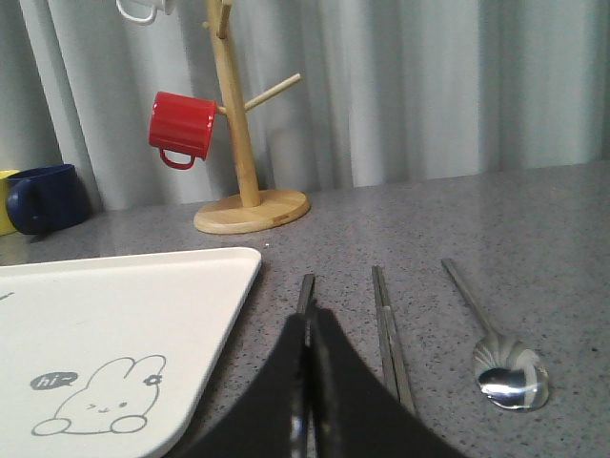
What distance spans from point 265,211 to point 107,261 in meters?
0.19

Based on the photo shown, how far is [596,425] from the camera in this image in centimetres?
22.3

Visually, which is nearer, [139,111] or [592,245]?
[592,245]

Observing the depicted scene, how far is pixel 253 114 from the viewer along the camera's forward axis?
66.0cm

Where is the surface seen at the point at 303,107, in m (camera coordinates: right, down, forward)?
(0.002, -0.153, 0.651)

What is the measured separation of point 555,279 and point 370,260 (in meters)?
0.15

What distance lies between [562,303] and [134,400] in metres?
0.28

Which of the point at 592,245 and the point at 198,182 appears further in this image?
the point at 198,182

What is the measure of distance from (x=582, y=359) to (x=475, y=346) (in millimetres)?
57

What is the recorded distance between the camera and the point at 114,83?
2.206ft

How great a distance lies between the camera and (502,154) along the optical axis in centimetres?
65.7

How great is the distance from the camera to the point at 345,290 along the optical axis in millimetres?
380

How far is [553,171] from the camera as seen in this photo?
62.5 cm

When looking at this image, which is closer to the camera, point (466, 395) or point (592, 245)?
point (466, 395)

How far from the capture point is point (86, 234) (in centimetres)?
61.7

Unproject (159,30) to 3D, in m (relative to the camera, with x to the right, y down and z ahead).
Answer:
(-0.189, -0.249, 0.628)

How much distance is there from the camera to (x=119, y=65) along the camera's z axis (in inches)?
26.27

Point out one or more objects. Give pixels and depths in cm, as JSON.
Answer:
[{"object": "bare tray", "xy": [124, 316], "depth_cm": 38.5}, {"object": "fork", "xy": [306, 289], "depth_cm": 39.0}]
